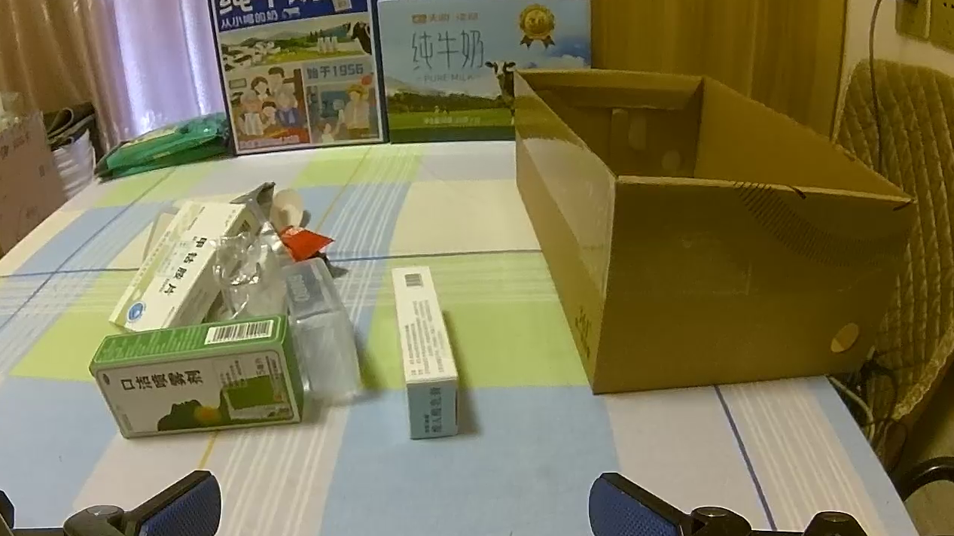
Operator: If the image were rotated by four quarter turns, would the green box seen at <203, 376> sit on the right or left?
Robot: Left.
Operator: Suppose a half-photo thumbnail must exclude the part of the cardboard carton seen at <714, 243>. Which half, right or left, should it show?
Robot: Left.
